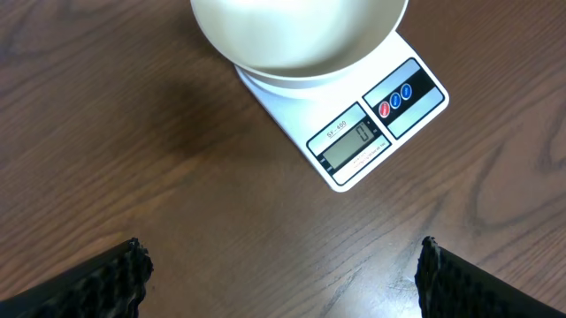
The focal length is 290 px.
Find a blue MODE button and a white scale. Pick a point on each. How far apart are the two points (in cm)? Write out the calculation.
Blue MODE button: pixel (405, 88), depth ≈ 28.9 cm
White scale: pixel (348, 119), depth ≈ 28.6 cm
Difference in the image plane ≈ 6.6 cm
Depth difference = 28.9 − 28.6 = 0.3 cm
Distance = √(difference in the image plane² + depth difference²) = √(6.6² + 0.3²) = 6.6 cm
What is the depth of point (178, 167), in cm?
30.6
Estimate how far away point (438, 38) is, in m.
0.31
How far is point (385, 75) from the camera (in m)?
0.29
